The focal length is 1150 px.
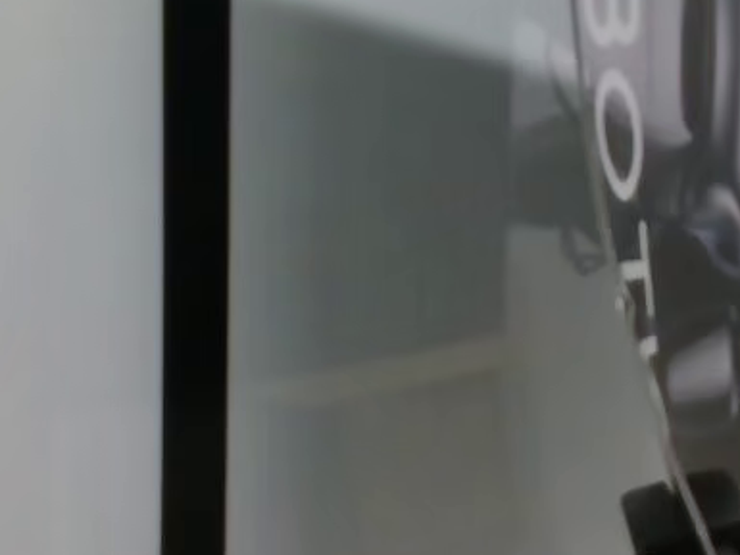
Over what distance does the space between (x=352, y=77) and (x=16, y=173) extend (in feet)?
0.262

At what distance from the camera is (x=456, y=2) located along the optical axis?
0.267m

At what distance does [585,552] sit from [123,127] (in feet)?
0.614

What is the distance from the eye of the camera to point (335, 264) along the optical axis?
24.5 centimetres

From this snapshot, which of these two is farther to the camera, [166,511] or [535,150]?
[535,150]

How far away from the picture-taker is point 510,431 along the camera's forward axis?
0.962ft

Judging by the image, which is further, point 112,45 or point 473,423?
point 473,423

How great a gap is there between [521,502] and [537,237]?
2.72 inches

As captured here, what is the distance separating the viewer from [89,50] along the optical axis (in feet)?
0.654

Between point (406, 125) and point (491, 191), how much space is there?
0.034 meters

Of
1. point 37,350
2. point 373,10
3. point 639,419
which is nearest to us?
point 37,350

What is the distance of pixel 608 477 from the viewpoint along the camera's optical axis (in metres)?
0.328

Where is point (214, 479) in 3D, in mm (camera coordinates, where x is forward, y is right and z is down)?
(226, -30, 39)

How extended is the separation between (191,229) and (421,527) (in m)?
0.097

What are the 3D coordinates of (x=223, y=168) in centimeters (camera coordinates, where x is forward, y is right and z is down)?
(22.2, -2.8, -2.1)

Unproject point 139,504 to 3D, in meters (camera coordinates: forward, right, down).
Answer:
(0.214, -0.042, 0.042)

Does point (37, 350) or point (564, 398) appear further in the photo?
point (564, 398)

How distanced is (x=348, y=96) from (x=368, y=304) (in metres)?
0.045

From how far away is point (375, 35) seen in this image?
0.817 feet

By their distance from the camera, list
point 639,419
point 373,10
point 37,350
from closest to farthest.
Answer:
point 37,350
point 373,10
point 639,419

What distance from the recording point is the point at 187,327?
0.218 m

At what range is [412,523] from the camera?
26.8cm

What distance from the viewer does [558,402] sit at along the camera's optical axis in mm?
308
